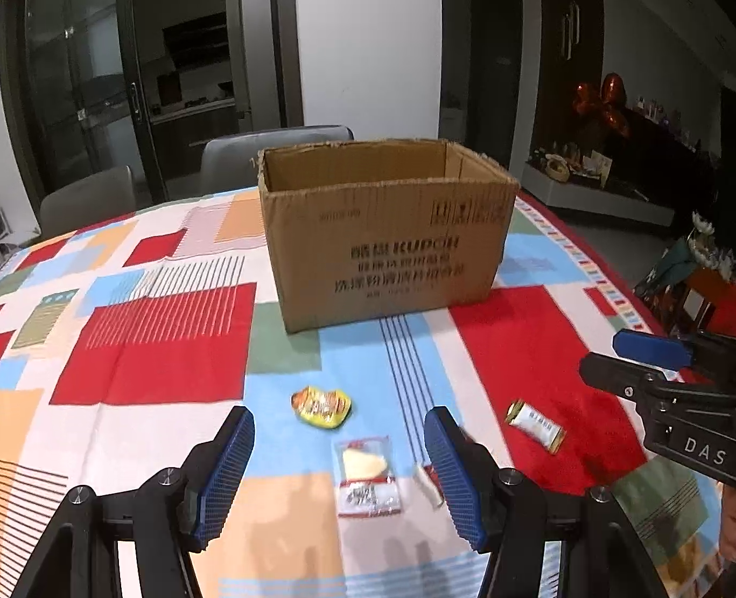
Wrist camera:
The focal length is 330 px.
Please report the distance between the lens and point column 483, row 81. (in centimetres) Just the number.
264.0

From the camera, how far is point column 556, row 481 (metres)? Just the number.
0.207

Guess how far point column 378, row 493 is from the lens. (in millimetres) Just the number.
203

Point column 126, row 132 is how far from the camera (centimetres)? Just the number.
210.6

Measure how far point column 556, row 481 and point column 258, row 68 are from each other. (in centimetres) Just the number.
166.9

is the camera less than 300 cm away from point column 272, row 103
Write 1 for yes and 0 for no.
1

